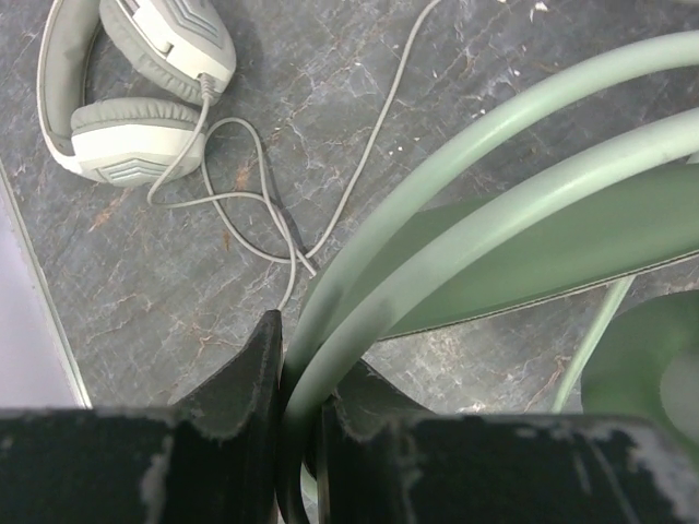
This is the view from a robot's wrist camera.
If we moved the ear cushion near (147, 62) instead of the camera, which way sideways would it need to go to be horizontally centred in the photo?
right
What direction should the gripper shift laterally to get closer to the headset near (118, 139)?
left
